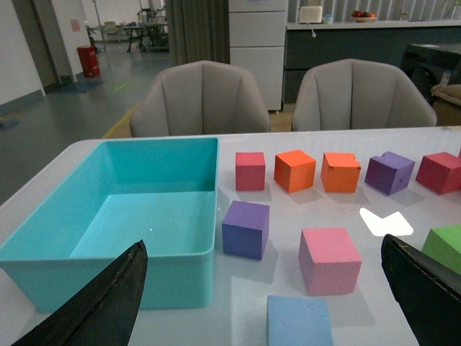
How far does the crimson cube seen at [250, 171] lie from the point of view of this shot?
A. 218.1 cm
B. 28.4 cm
C. 110.5 cm
D. 56.0 cm
D
the depth at the light-blue block?
A. 27.5 cm
B. 15.3 cm
C. 49.5 cm
A
Is the table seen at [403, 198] or the green cube seen at [446, 246] the nearer one?
A. the table
B. the green cube
B
